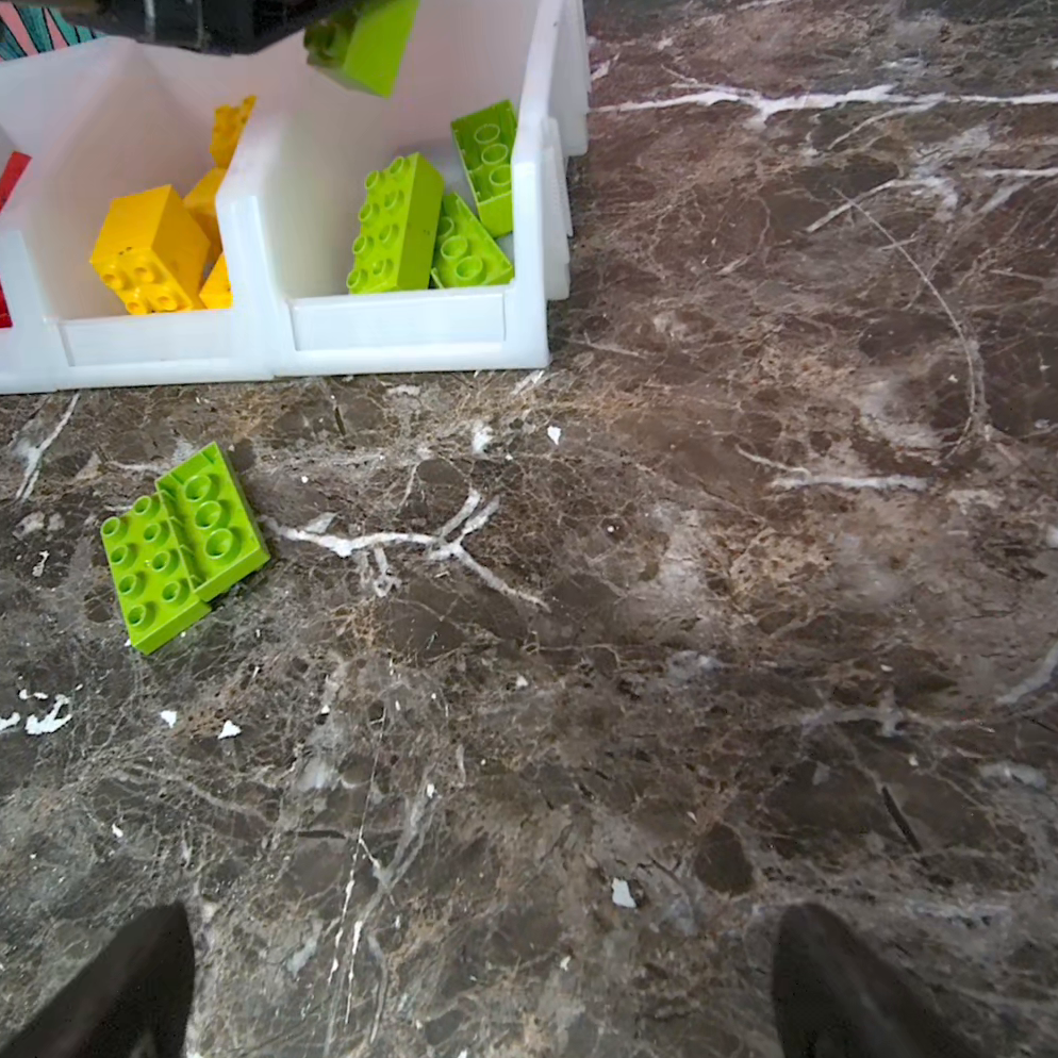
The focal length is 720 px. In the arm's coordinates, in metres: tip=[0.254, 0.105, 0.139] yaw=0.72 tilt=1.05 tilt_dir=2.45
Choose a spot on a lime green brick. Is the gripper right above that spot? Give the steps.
Lime green brick: pixel (402, 194)
Where the gripper would land: (591, 978)
Gap right in the picture ≈ -0.052 m
Gap up in the picture ≈ 0.278 m
Picture right, in the arm's axes = (cos(yaw), sin(yaw)) = (cos(0.72), sin(0.72)) = (0.752, 0.659)
Picture up, in the arm's axes = (-sin(yaw), cos(yaw)) = (-0.659, 0.752)
Move = gap right × picture right + gap up × picture up = -0.052 × (0.752, 0.659) + 0.278 × (-0.659, 0.752) = (-0.222, 0.175) m
Target = tip + move = (0.254, 0.105) + (-0.222, 0.175) = (0.032, 0.280) m
Length of the move = √((-0.222)² + 0.175²) = 0.283 m
Lined up (within 0.02 m)? 0.283 ≥ 0.02, so no
